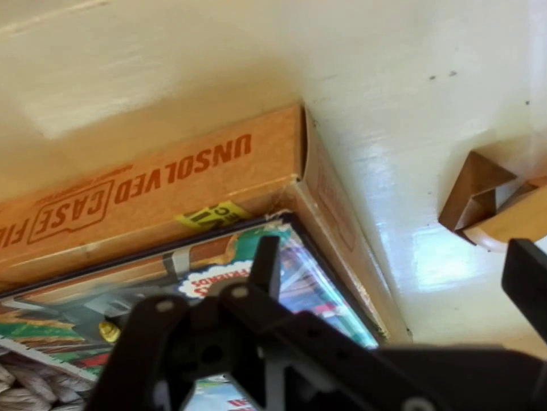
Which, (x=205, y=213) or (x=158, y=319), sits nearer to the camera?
(x=158, y=319)

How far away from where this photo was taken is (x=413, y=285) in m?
0.336

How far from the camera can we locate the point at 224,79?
19.6cm

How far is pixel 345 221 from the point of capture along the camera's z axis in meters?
0.232

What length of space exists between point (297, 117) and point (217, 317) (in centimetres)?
11.2

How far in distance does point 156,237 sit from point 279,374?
11.9cm

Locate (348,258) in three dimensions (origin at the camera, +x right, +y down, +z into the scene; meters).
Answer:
(0.040, 0.028, 0.219)

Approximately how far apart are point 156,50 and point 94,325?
163mm

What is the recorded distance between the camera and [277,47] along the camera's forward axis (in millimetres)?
183

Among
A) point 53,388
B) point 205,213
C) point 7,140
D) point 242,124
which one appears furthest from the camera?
point 53,388

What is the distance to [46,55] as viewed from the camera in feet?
0.627

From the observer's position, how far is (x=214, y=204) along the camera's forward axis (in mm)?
181

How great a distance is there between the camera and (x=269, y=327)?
0.095 m

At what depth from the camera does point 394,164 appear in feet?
0.766

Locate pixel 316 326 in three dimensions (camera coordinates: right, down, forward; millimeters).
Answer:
(10, 27, 92)

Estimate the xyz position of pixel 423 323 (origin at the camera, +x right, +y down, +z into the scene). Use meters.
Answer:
(0.144, 0.114, 0.391)

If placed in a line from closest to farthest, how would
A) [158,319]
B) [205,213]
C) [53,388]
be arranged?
[158,319], [205,213], [53,388]

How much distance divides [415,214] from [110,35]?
0.198m

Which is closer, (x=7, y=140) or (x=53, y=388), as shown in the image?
(x=7, y=140)

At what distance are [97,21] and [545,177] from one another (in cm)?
24.5

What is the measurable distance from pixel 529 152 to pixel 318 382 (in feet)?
0.677

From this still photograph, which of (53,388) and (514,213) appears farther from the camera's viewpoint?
(53,388)

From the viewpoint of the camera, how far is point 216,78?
0.196 m
